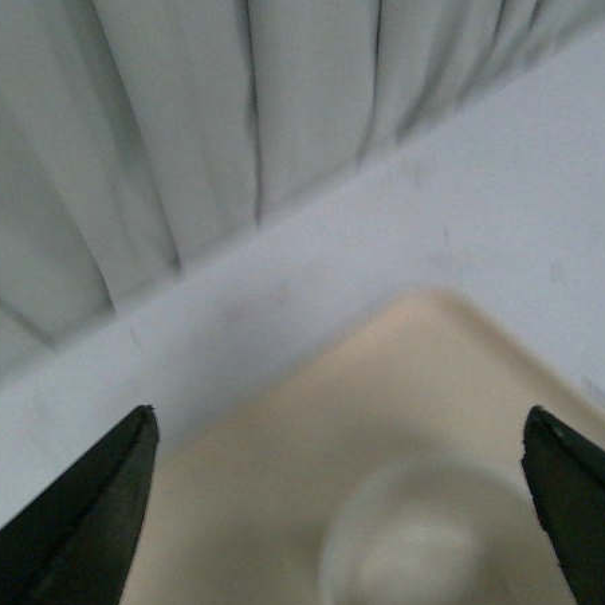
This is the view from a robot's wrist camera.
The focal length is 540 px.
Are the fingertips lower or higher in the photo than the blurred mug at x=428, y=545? higher
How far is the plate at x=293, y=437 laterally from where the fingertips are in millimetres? left 1
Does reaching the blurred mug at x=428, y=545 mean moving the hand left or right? right
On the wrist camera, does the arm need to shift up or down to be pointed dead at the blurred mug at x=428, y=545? down
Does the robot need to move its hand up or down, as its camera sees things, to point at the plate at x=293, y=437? down
